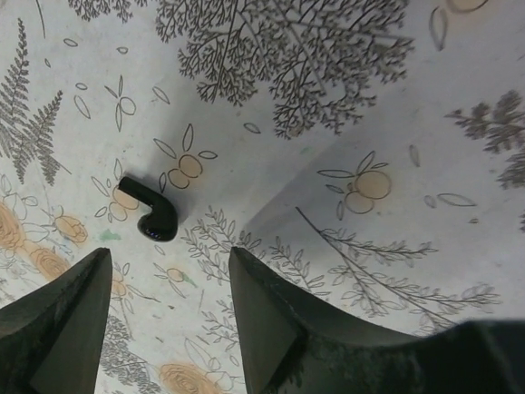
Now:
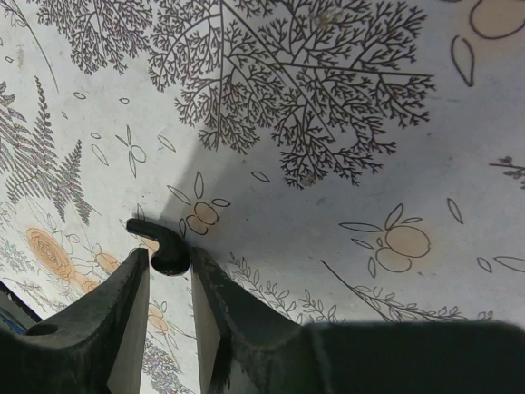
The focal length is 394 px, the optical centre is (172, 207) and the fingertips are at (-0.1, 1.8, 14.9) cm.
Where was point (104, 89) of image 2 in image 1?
[102, 37]
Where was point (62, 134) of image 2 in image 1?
[39, 84]
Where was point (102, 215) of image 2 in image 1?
[71, 173]
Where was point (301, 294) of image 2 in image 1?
[272, 242]
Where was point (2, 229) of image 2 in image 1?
out of view
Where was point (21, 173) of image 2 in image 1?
out of view
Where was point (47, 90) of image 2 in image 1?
[31, 35]
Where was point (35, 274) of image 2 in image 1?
out of view
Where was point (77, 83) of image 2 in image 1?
[70, 29]
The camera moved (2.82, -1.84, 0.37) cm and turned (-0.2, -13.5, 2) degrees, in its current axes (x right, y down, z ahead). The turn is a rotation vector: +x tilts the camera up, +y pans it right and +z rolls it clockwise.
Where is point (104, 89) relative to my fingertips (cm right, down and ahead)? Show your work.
Same point in image 1: (102, 37)
Lens distortion: small
Corrected for the turn = (102, 37) rotated by (0.2, 13.5, -2) degrees = (190, 39)
Shift in x = 190 − 104 = 86 px
Pixels from centre = 190 − 172 = 18 px
Depth = (focal length × move right − pixels from centre × move ahead) ÷ shift = (394 × 2.82 − 18 × 0.37) ÷ 86 = (1111.08 − 6.66) ÷ 86 = 1104.42 ÷ 86 = 12.8 cm
Right of the camera = (x − centre x) × depth ÷ focal length = (104 − 172) × 12.8 ÷ 394 = -2.2 cm
Down from the camera = (y − centre y) × depth ÷ focal length = (89 − 207) × 12.8 ÷ 394 = -3.8 cm
From the fingertips = (right, down, depth) − fingertips = (-2.2, -3.8, 12.8) − (-0.1, 1.8, 14.9) = (-2.1, -5.6, -2.1) cm
Is that point where the fingertips would close? no
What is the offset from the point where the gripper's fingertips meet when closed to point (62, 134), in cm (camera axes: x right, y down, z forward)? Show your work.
Same point in image 1: (39, 84)
Lens distortion: small
Corrected for the turn = (39, 84) rotated by (0.2, 13.5, -2) degrees = (132, 92)
Shift in x = 132 − 62 = 70 px
Pixels from centre = 132 − 172 = -40 px
Depth = (focal length × move right − pixels from centre × move ahead) ÷ shift = (394 × 2.82 − (-40) × 0.37) ÷ 70 = (1111.08 − (-14.8)) ÷ 70 = 1125.88 ÷ 70 = 16.1 cm
Right of the camera = (x − centre x) × depth ÷ focal length = (62 − 172) × 16.1 ÷ 394 = -4.5 cm
Down from the camera = (y − centre y) × depth ÷ focal length = (134 − 207) × 16.1 ÷ 394 = -3.0 cm
From the fingertips = (right, down, depth) − fingertips = (-4.5, -3.0, 16.1) − (-0.1, 1.8, 14.9) = (-4.4, -4.8, 1.2) cm
Is that point where the fingertips would close? no
